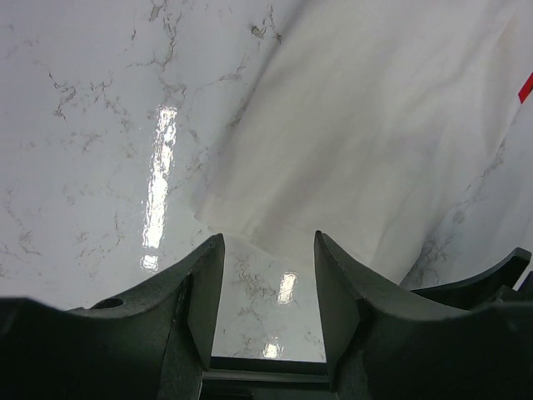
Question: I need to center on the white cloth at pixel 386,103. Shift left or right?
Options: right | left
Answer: right

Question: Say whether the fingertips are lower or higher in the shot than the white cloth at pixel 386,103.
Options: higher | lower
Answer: lower

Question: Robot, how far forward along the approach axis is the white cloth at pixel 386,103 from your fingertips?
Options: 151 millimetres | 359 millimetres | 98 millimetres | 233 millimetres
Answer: 151 millimetres

